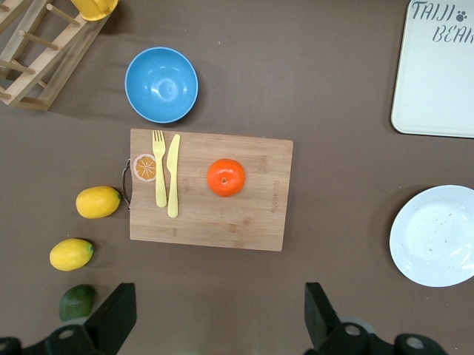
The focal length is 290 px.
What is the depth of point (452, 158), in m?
0.594
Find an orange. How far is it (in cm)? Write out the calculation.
Pixel: (226, 173)
Edge pixels: (207, 177), (245, 177)
Size in pixels = 245 − 207 = 38 px
True size ≈ 7.1 cm
Depth = focal length × true size ÷ size in pixels = 290 × 7.1 ÷ 38 = 54.2 cm
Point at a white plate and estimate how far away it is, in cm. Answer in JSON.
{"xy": [432, 234], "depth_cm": 61.7}
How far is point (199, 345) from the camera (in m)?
0.665
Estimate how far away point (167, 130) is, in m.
0.587
